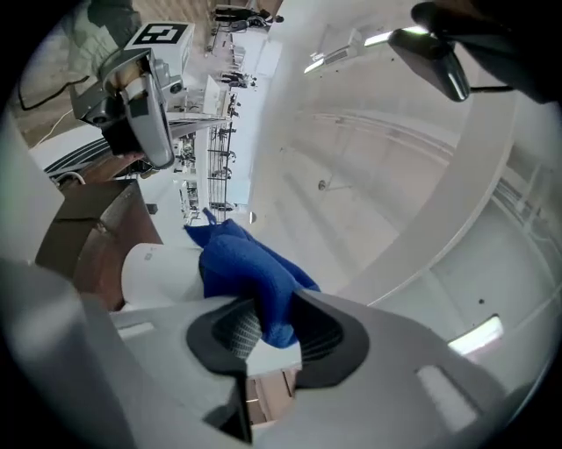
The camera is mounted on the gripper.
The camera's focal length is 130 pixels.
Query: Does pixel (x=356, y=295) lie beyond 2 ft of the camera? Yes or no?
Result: Yes
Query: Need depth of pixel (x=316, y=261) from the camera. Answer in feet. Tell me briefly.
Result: 11.7 ft, roughly.
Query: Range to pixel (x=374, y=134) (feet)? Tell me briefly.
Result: That's 6.3 ft.
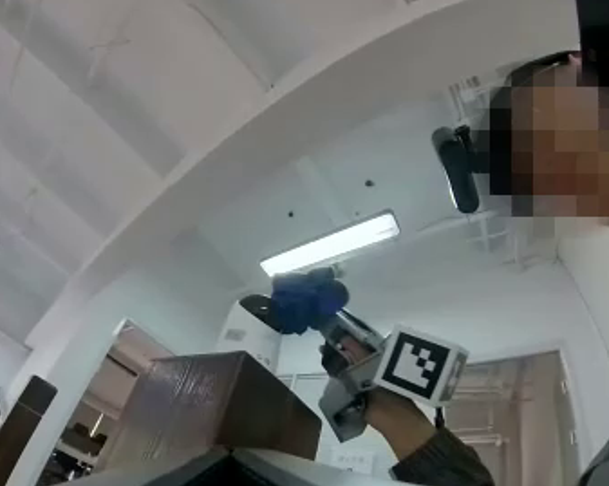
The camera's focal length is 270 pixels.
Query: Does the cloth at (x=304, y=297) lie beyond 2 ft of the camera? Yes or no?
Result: No
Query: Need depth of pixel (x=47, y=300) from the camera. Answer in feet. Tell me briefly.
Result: 12.6 ft, roughly.
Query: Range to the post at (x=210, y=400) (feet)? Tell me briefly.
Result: That's 0.5 ft.
